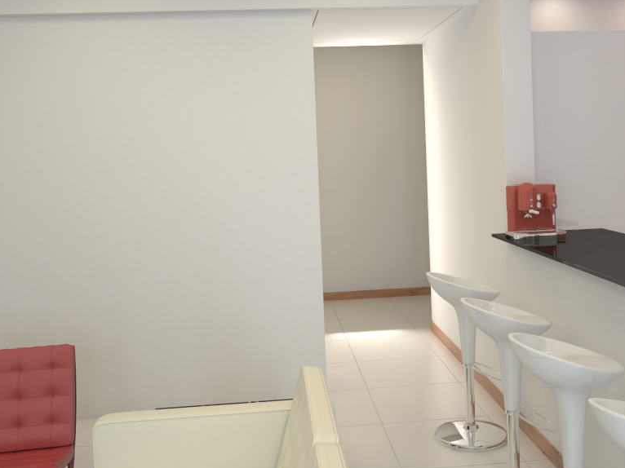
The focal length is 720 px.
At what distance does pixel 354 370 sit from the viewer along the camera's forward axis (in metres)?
5.93

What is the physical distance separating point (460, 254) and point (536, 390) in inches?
67.2

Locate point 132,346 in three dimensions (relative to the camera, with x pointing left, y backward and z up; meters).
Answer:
(1.24, -5.11, -0.77)

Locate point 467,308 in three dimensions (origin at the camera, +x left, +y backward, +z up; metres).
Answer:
(-0.76, -3.55, -0.36)

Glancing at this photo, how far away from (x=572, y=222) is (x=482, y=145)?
2.63 feet

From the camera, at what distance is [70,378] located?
3900 mm

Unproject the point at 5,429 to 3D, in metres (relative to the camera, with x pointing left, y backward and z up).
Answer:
(1.55, -3.80, -0.98)

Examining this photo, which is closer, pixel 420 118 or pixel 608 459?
pixel 608 459

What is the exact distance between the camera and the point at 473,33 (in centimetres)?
506

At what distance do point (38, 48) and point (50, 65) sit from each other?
14 centimetres

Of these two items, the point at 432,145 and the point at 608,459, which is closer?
the point at 608,459

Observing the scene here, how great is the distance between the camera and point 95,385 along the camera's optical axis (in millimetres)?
5123

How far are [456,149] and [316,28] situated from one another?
1.48 metres

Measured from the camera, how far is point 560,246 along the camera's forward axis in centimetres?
392

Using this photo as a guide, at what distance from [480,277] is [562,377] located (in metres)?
2.60

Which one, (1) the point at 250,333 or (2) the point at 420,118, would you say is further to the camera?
(2) the point at 420,118

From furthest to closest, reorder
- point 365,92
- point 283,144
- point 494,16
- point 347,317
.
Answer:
1. point 365,92
2. point 347,317
3. point 283,144
4. point 494,16

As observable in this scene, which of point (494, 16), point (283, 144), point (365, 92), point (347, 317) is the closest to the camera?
point (494, 16)

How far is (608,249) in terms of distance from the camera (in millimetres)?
3761

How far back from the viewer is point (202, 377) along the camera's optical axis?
16.9 feet

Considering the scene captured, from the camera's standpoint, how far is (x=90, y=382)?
5.12 m

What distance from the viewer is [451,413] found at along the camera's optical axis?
490cm

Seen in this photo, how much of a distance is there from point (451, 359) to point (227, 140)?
8.79ft
